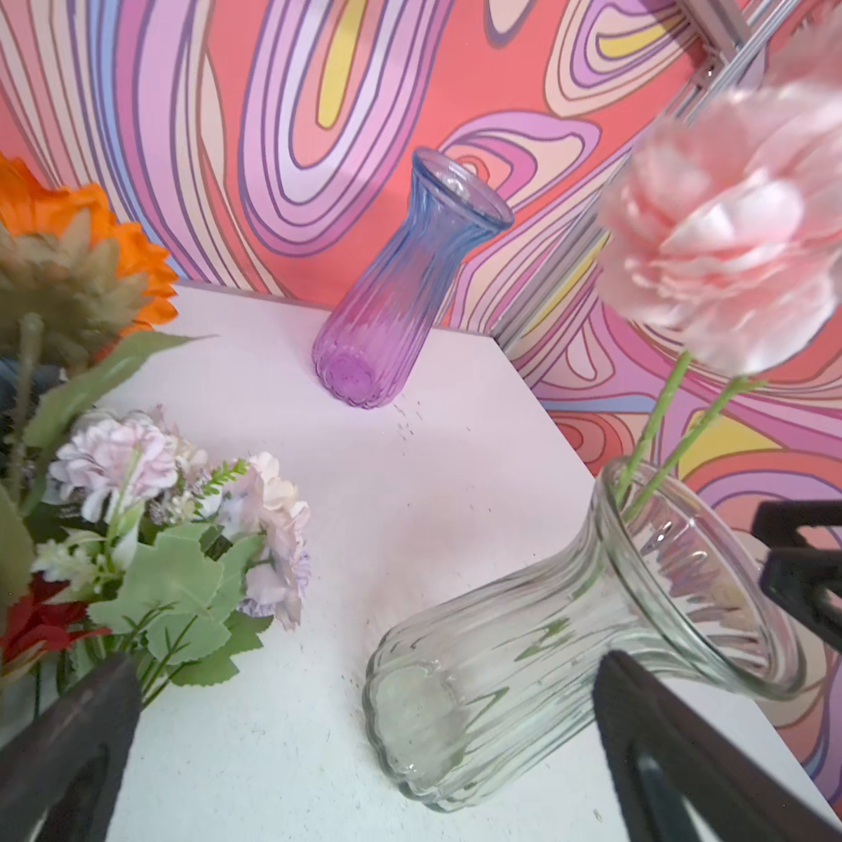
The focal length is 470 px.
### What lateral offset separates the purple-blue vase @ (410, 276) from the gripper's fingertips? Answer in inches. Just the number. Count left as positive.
-1.8

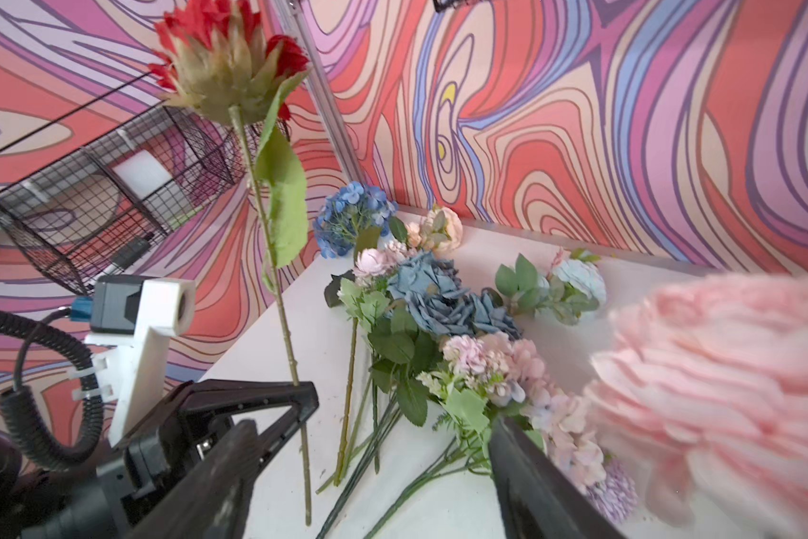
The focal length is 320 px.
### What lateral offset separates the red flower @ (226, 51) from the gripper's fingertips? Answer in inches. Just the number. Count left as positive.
2.9

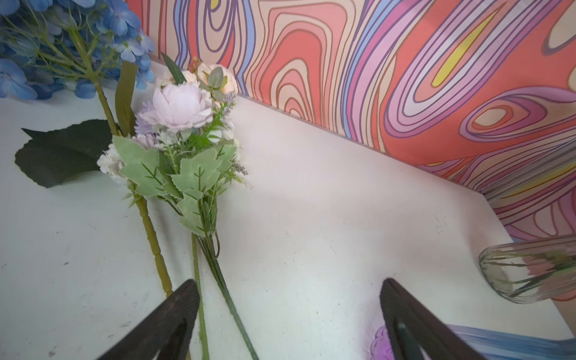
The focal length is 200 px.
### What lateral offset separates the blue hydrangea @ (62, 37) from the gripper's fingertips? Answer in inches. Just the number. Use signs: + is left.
11.2

